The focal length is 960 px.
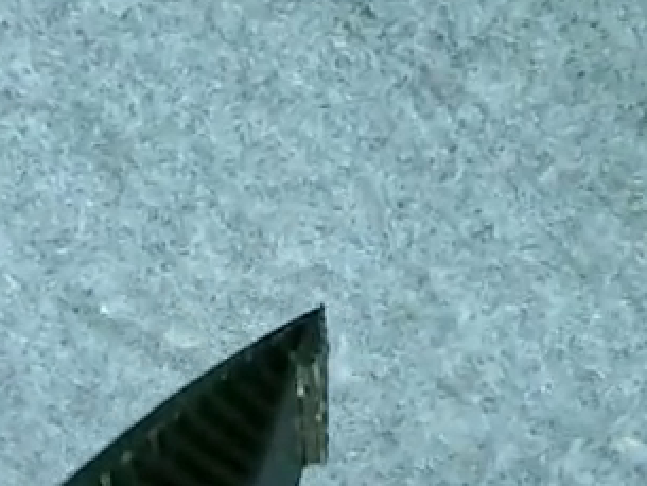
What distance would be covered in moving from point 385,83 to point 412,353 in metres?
0.07

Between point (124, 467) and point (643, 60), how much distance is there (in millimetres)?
165

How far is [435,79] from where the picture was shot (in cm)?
21.9

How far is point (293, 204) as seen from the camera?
0.23 meters

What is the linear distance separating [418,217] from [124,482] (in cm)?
14.2

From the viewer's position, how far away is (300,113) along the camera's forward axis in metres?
0.22

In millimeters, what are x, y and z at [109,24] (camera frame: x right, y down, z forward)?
(-47, -48, 214)

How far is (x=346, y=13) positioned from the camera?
214 millimetres

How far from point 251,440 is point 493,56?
135 millimetres

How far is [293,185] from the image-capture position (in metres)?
0.23

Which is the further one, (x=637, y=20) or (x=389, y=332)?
(x=389, y=332)

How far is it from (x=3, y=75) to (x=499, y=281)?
12.6cm

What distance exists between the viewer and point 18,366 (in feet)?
0.80

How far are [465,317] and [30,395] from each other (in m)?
0.11

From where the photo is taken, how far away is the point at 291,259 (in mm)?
234

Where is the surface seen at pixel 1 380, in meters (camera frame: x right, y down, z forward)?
(-0.079, 0.034, 0.244)

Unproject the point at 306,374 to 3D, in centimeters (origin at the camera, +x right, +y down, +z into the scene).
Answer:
(-0.2, 1.7, 12.2)

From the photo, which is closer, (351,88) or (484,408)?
(351,88)

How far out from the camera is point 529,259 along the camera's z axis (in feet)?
0.77

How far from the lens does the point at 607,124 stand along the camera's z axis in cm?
22.3

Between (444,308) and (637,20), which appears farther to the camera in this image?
(444,308)
